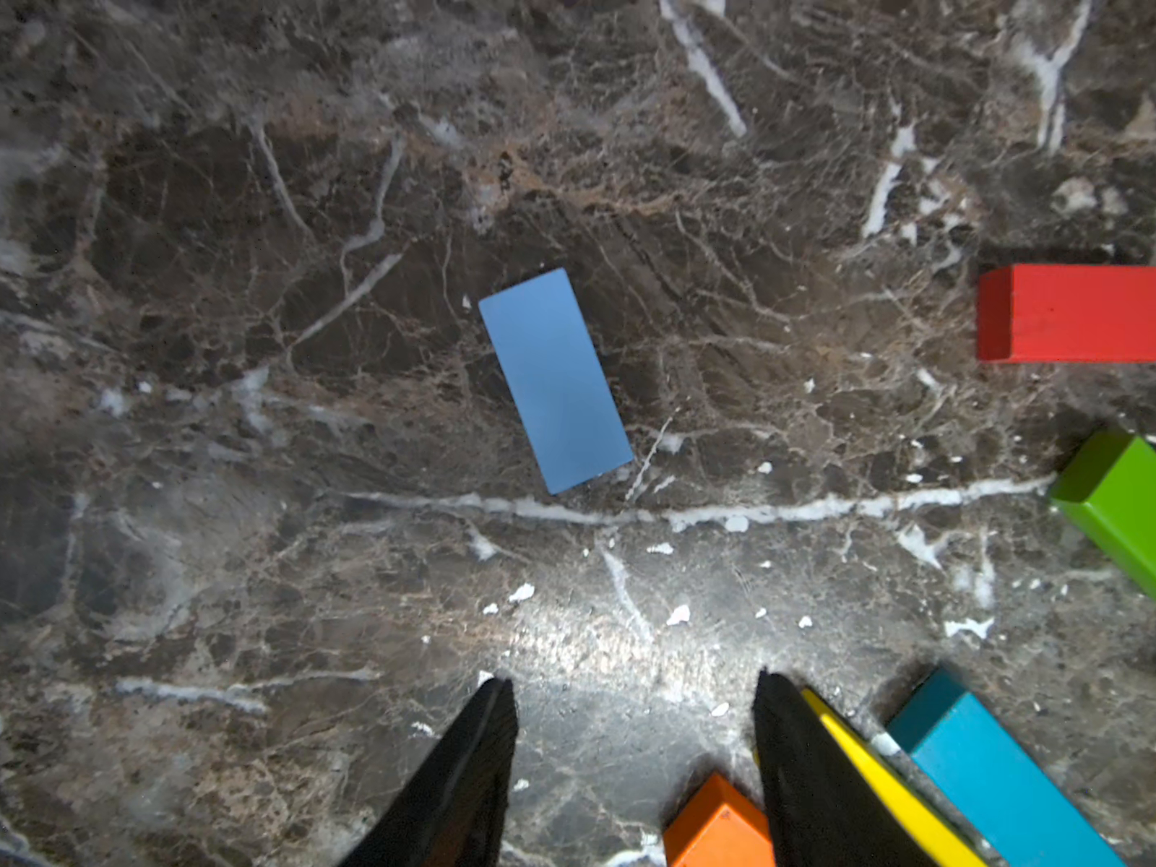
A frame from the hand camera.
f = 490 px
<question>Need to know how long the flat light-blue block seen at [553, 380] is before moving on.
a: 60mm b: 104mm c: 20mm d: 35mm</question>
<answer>a: 60mm</answer>
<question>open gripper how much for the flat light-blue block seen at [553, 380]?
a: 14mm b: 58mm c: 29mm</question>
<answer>c: 29mm</answer>
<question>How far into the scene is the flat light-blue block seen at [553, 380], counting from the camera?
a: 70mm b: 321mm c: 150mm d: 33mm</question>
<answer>c: 150mm</answer>
